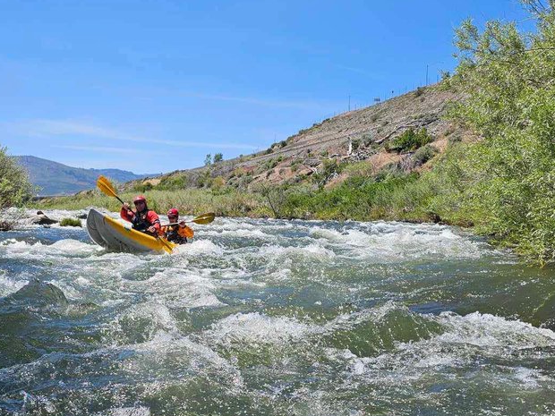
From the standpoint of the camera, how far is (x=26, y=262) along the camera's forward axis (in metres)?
11.3

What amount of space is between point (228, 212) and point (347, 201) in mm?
7814

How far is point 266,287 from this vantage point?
31.1ft

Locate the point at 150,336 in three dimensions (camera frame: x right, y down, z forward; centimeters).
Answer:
(-140, 143, 610)

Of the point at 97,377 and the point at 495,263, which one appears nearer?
the point at 97,377

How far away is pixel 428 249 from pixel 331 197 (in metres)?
16.9

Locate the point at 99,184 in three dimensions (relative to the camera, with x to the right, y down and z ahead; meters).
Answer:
(-5.88, -0.77, 18.26)

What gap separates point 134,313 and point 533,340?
459 centimetres

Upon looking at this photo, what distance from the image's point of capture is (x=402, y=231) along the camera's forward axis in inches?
793

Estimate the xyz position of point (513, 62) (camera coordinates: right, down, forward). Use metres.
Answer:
(5.37, -3.35, 14.35)

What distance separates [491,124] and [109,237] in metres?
9.67

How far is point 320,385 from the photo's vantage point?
4.90 metres

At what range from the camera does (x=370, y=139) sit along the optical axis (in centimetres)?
5136

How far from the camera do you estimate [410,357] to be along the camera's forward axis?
5.81m

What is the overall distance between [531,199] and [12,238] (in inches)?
527

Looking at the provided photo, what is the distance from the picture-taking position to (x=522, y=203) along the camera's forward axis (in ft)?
36.7

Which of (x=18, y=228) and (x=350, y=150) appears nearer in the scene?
(x=18, y=228)

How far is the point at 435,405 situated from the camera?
4454mm

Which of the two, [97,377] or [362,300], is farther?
[362,300]

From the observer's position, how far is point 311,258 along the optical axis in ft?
43.5

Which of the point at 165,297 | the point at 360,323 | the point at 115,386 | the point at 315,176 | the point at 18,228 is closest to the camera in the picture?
the point at 115,386

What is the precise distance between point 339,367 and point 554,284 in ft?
16.0

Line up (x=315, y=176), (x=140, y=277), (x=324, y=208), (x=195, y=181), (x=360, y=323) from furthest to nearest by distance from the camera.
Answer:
(x=195, y=181), (x=315, y=176), (x=324, y=208), (x=140, y=277), (x=360, y=323)
